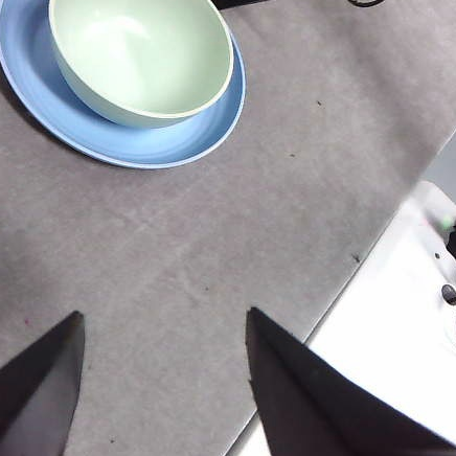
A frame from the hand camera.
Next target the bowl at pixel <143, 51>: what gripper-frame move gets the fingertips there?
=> 2.1 cm to the left, 5.5 cm up and 32.2 cm forward
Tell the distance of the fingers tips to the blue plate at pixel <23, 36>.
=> 29.9 cm
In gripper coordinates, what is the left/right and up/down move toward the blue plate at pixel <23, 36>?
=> 10.7 cm to the left and 6.8 cm up
